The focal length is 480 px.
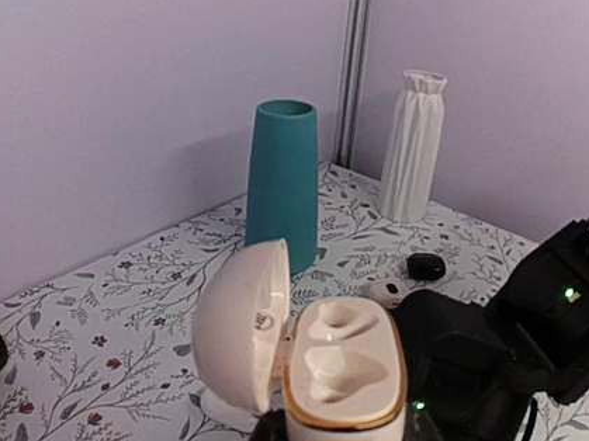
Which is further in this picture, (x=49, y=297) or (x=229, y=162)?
(x=229, y=162)

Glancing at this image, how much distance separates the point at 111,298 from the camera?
1.834ft

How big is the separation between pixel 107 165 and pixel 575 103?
0.71m

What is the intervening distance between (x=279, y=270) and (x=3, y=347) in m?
0.44

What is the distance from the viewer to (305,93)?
0.85 metres

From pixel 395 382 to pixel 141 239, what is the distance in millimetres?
646

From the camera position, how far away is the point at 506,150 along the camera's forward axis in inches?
30.33

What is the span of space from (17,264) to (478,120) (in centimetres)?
75.3

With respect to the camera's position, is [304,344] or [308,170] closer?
[304,344]

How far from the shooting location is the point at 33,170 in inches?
19.97

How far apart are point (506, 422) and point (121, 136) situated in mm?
538

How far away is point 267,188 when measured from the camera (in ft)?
1.87

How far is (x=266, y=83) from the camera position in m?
0.76

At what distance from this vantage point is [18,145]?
0.48 metres

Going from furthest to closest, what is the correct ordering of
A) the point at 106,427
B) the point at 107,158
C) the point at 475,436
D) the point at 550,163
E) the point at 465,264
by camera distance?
the point at 550,163 > the point at 465,264 > the point at 107,158 > the point at 106,427 > the point at 475,436

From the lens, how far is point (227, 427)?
41.5 cm

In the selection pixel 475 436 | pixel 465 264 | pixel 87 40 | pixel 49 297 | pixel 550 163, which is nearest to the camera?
pixel 475 436

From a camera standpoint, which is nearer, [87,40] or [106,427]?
[106,427]

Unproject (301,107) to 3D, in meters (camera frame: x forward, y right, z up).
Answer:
(0.575, 0.008, 0.138)

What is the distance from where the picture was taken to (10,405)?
1.311ft

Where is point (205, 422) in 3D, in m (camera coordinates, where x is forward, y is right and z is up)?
(0.418, -0.085, -0.188)

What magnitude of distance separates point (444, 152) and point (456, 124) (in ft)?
0.20

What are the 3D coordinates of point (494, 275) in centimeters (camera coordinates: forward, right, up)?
(65.0, 28.7, -8.4)
